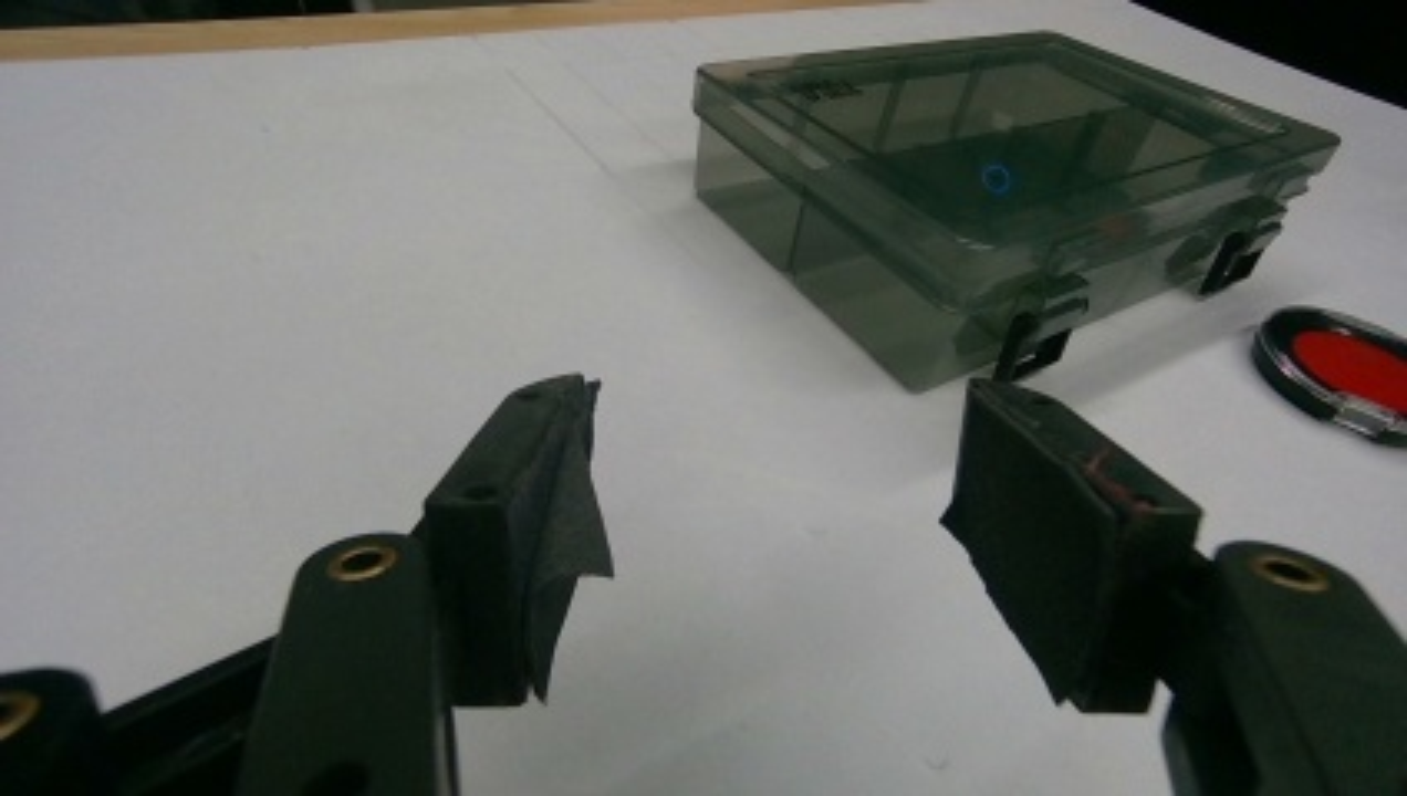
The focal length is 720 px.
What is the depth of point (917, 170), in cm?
24.0
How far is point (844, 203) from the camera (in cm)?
20.5
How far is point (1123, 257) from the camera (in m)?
0.218
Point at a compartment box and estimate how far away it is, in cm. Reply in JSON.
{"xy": [983, 187], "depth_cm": 26.7}
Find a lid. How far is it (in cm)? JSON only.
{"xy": [1332, 359], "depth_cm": 23.5}
